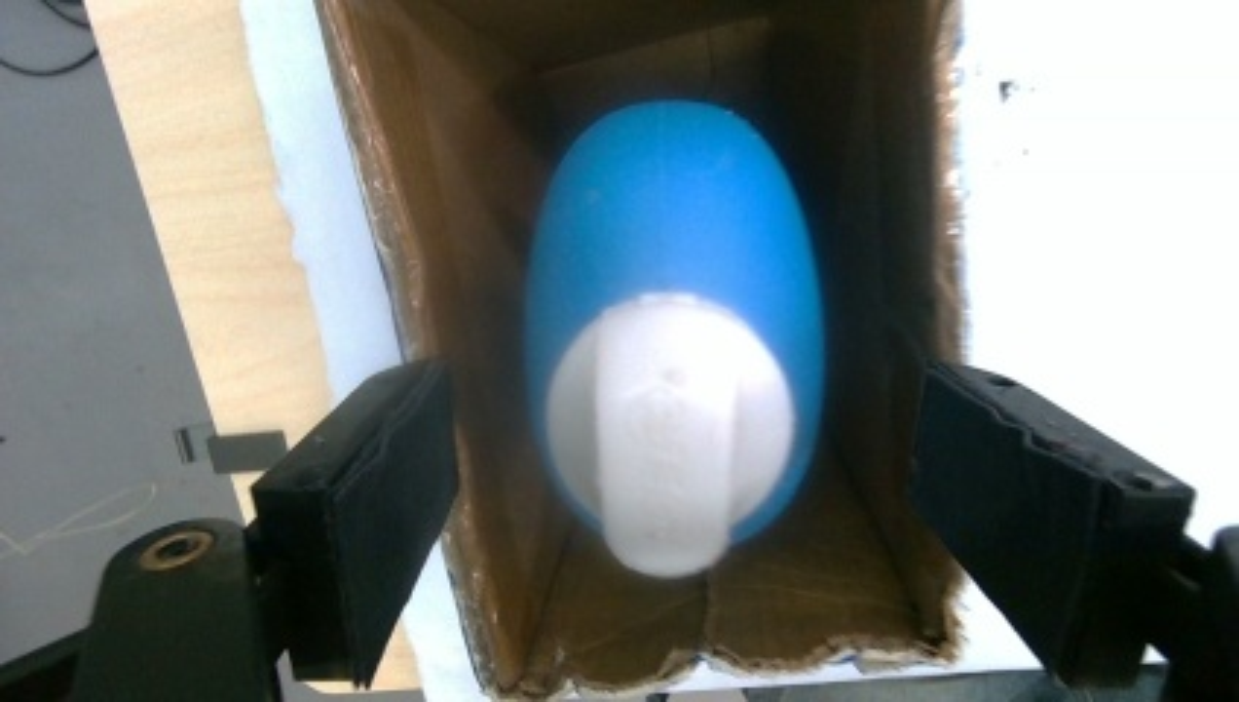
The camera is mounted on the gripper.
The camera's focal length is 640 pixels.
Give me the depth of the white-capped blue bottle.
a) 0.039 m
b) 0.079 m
b
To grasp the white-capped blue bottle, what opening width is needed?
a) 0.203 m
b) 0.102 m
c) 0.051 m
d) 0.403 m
c
